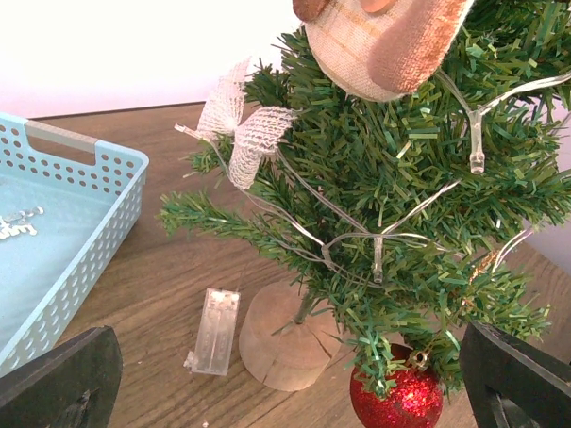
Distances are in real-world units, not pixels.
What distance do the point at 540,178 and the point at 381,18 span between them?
11.7cm

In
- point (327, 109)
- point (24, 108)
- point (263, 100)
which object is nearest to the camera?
point (327, 109)

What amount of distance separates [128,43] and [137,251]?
0.37m

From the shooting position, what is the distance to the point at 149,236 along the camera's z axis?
0.45 metres

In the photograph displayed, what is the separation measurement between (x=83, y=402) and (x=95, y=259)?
0.992 ft

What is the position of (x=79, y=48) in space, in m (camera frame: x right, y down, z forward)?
(-0.310, -0.250, 0.553)

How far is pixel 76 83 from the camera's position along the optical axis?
584 millimetres

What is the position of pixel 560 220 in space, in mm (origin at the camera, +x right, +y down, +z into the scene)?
(141, 3, 187)

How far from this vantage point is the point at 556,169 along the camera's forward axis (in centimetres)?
18.0

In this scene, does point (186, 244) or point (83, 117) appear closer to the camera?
point (186, 244)

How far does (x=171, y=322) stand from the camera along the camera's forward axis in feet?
1.23

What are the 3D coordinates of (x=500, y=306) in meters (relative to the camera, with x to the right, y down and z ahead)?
(0.113, 0.049, 0.191)

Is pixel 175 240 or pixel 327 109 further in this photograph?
pixel 175 240

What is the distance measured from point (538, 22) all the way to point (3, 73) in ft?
2.06

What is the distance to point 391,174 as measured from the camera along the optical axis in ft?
0.56

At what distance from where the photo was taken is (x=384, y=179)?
0.592 ft

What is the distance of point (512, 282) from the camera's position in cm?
23.6

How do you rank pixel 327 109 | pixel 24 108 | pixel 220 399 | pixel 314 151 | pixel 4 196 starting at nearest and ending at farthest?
pixel 327 109 → pixel 314 151 → pixel 220 399 → pixel 4 196 → pixel 24 108

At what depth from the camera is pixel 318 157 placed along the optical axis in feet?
0.76

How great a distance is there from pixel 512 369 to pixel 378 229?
6.01 inches

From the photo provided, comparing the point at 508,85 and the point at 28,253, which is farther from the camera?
the point at 28,253

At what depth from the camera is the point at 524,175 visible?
0.569ft

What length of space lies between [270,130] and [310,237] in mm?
70
